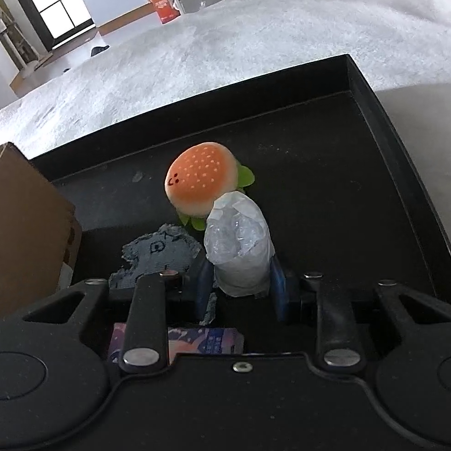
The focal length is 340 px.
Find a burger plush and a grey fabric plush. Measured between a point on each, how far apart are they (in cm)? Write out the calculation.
Burger plush: at (200, 183), depth ≈ 18.9 cm
Grey fabric plush: at (160, 254), depth ≈ 17.9 cm
Difference in the image plane ≈ 4.4 cm
Depth difference = 18.9 − 17.9 = 1.0 cm
Straight-line distance = √(difference in the image plane² + depth difference²) = √(4.4² + 1.0²) = 4.5 cm
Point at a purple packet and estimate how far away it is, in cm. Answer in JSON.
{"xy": [200, 341], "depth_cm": 13.9}
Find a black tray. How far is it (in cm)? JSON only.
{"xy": [371, 167], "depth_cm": 19.6}
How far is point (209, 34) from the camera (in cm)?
44.4
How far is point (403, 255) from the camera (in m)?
0.15
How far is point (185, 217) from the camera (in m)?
0.20
